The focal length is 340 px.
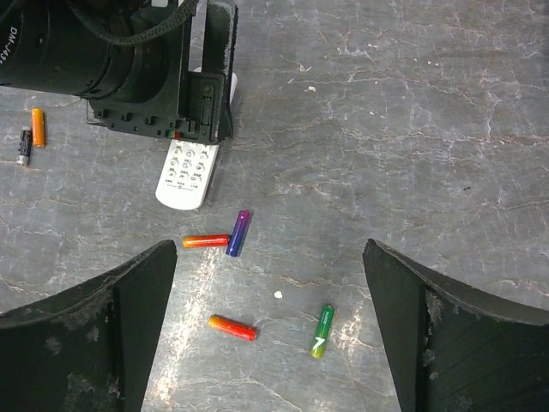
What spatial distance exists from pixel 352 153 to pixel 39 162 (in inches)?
12.94

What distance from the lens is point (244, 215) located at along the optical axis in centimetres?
31.2

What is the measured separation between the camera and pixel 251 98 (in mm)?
342

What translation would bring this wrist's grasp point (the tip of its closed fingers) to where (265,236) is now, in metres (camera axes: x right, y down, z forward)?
(-0.005, 0.010, 0.163)

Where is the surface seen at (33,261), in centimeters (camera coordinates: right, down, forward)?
(-24.3, 5.6, 33.6)

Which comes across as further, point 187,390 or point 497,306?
point 187,390

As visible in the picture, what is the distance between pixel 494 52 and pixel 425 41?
0.212 ft

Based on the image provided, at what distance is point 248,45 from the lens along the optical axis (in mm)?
355

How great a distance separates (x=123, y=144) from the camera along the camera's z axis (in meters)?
0.350

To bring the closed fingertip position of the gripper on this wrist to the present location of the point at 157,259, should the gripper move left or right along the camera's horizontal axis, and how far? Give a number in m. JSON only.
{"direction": "left", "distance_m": 0.041}

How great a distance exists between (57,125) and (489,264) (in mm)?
451

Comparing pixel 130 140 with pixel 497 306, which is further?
pixel 130 140

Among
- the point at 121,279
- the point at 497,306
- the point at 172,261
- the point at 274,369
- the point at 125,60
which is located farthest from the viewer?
the point at 274,369

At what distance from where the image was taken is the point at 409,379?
10.2 cm

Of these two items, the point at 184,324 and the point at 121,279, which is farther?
the point at 184,324

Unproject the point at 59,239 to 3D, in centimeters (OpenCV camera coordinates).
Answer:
(-21.7, 3.3, 33.7)

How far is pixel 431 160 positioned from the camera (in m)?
0.308

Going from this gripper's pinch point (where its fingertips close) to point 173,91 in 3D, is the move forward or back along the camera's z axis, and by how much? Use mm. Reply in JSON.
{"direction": "forward", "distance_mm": 78}

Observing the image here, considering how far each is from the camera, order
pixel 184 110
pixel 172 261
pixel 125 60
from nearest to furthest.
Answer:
pixel 172 261, pixel 125 60, pixel 184 110

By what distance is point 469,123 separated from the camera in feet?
1.019

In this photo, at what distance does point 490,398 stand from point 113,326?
92mm

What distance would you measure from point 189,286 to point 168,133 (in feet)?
0.473

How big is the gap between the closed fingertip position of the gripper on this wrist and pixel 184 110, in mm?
140

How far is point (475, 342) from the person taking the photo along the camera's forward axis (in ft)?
0.227

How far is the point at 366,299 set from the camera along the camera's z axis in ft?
0.955

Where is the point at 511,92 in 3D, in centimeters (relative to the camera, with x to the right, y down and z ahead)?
(22.4, -10.7, 31.2)

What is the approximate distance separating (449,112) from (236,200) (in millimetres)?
219
